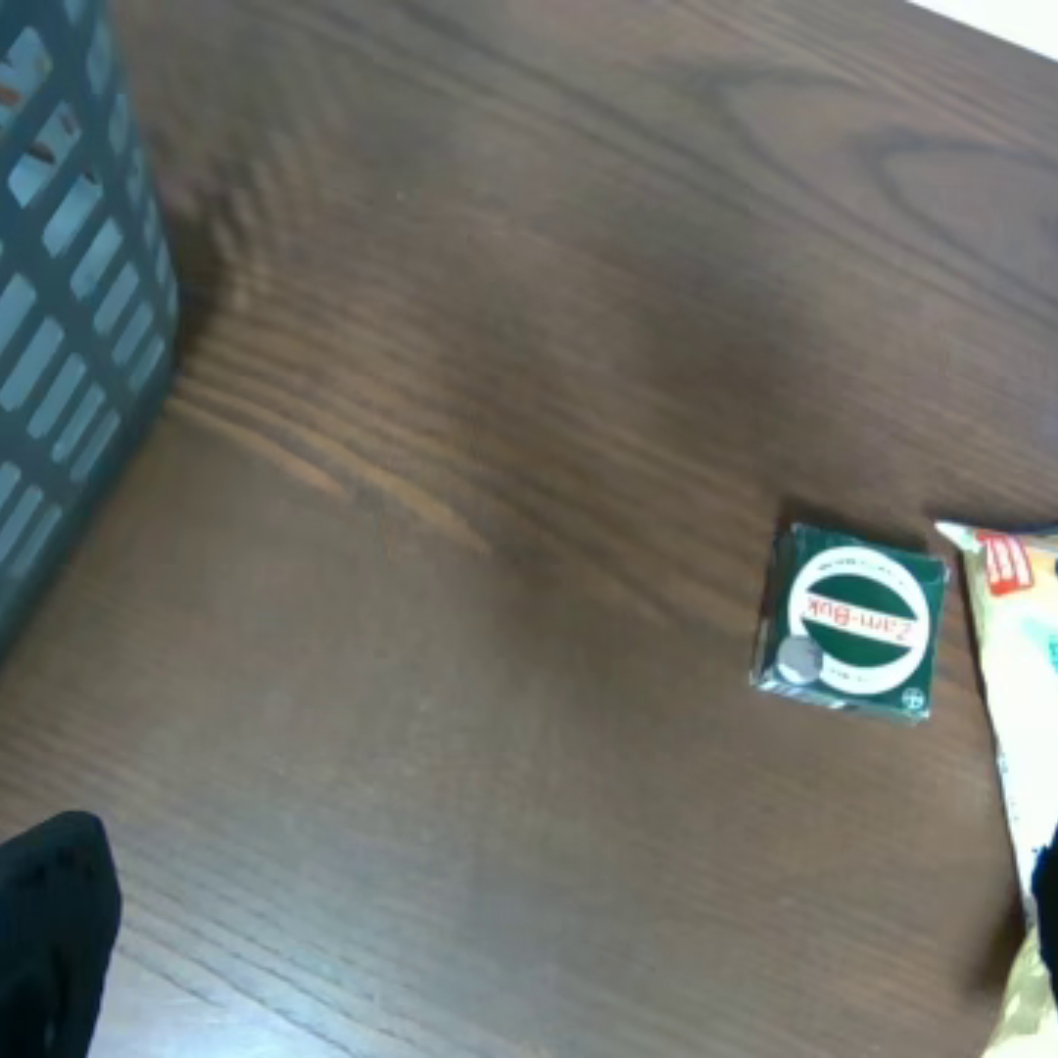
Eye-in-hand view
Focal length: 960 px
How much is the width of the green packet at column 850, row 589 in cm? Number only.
6.5

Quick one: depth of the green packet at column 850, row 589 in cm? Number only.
35.9

